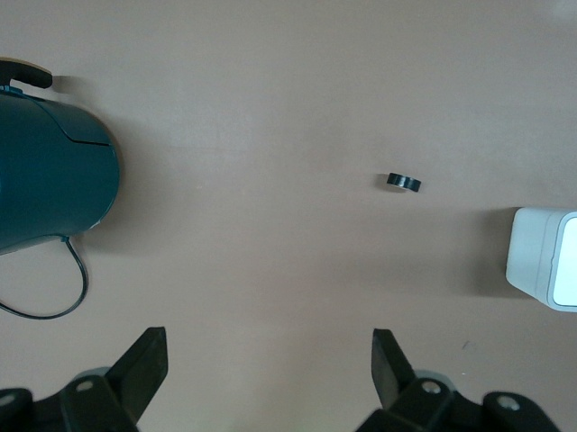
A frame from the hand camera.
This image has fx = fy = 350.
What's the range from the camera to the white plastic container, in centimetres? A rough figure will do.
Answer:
Roughly 53 cm.
